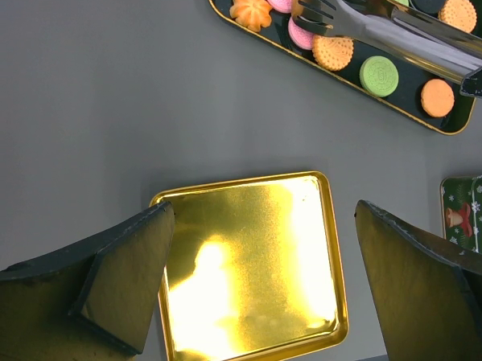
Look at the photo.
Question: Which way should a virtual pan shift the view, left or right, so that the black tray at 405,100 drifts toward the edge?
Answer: Left

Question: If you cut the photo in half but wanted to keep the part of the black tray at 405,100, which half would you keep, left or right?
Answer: Right

